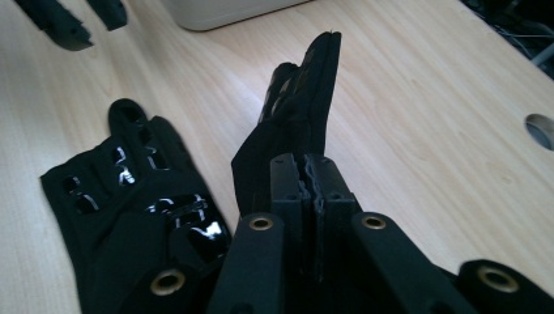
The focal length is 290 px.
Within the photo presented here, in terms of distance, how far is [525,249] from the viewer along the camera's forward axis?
0.809 feet

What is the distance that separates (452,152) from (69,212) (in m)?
0.330

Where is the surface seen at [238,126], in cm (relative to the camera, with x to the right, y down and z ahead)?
(-3.4, -2.7, 25.6)

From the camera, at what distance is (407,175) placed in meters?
0.261

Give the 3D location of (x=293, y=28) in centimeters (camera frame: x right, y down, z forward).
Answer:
(1.9, -14.8, 32.7)

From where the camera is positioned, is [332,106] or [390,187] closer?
[390,187]

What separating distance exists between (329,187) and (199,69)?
0.773ft

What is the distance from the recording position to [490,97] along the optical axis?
32.8 centimetres

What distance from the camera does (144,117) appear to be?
9.09 inches

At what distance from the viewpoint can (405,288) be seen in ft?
0.165

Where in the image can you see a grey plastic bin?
(222, 11)

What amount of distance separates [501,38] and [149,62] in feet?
1.461

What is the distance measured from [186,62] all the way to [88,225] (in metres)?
0.171

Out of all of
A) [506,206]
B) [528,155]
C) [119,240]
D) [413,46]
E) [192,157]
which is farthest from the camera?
[413,46]

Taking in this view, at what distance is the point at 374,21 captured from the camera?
0.357 meters

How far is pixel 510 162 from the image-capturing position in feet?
0.944

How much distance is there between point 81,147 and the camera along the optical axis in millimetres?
224

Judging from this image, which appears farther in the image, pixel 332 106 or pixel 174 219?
pixel 332 106
